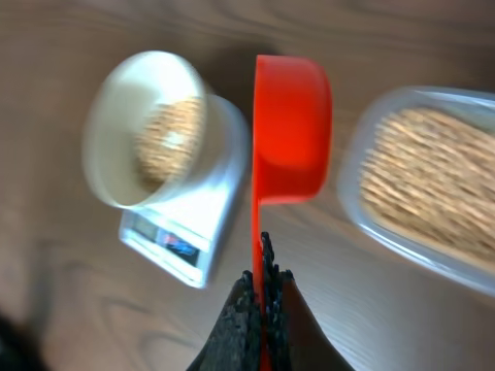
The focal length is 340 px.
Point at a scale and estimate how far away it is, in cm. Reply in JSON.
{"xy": [171, 231], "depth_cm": 41.1}
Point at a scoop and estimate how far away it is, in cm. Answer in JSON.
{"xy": [291, 94], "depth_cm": 11.1}
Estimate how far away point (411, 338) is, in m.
0.281
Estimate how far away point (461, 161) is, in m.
0.239
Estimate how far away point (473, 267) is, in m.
0.220
